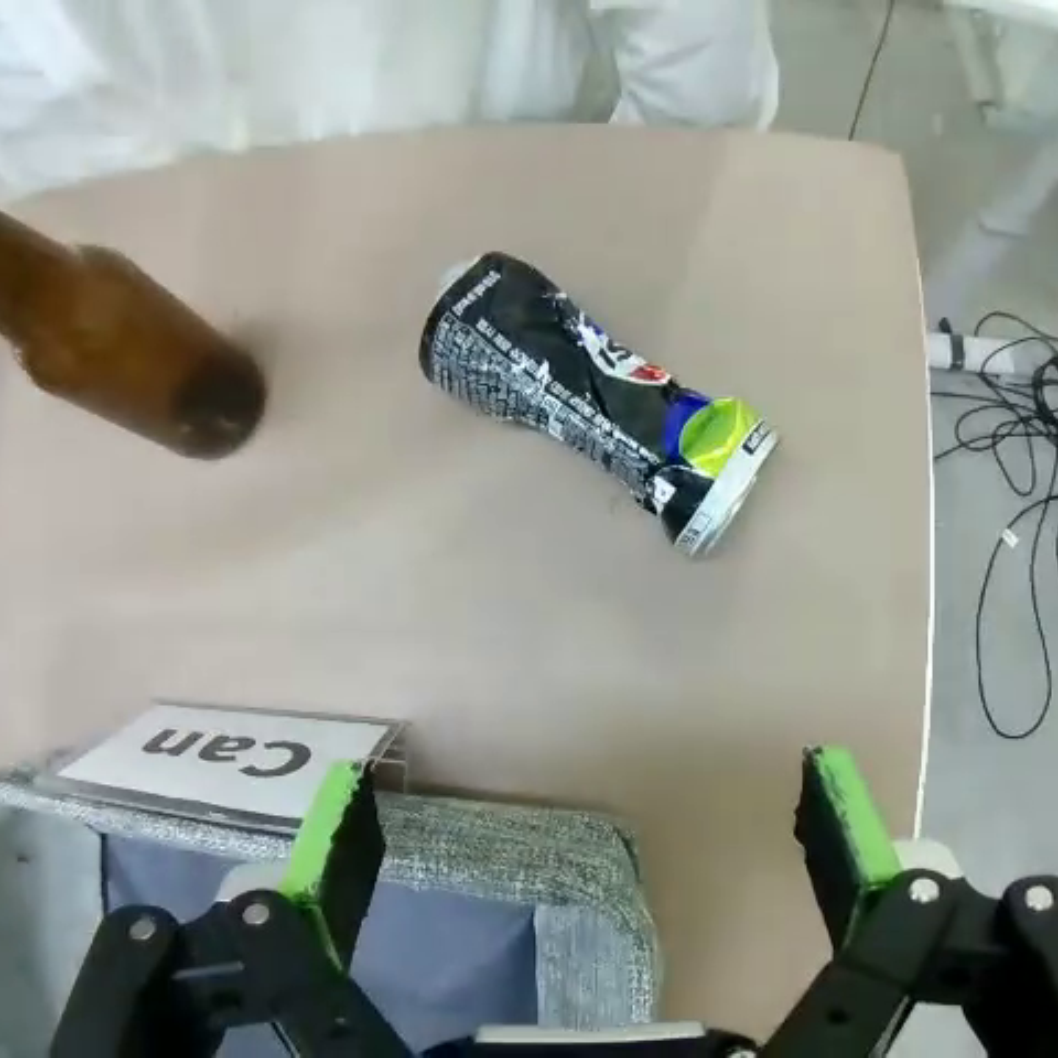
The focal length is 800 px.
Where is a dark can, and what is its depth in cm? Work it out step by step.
Location: (512, 347)
Endpoints: (441, 293), (744, 498)
Size in the image = √((744 - 441)² + (498 - 293)²) = 366 px
Physical size ≈ 12.5 cm
Distance = focal length · physical size / size in the image = 800 · 12.5 / 366 = 27.3 cm
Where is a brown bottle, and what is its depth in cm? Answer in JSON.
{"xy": [100, 336], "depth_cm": 21.5}
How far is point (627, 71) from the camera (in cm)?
35.2
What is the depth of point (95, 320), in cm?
21.1
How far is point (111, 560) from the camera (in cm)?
32.1
